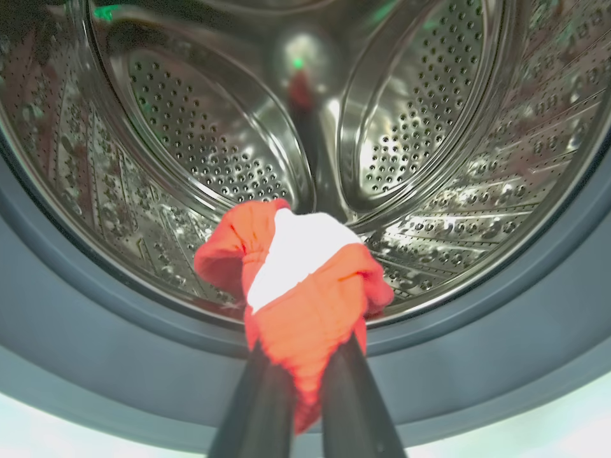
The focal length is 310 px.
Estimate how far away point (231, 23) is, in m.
0.344
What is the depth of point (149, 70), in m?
0.380
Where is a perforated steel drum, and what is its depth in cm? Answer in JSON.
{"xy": [439, 144], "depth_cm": 45.0}
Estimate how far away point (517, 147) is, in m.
0.353
